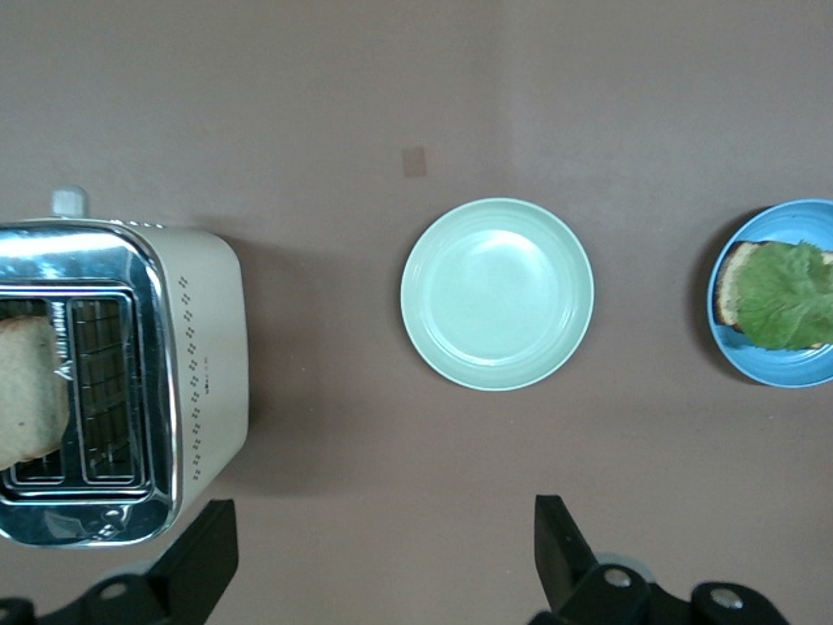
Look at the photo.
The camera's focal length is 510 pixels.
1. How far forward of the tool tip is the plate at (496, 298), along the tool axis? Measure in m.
0.379 metres
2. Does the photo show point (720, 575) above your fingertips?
no
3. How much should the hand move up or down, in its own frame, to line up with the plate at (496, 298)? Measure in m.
up by 0.050 metres
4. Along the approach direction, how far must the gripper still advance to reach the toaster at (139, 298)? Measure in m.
0.200 metres
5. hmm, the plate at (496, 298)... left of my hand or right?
right
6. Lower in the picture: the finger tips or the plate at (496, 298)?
the finger tips
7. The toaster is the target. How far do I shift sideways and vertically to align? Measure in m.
left by 0.191 metres, then up by 0.059 metres
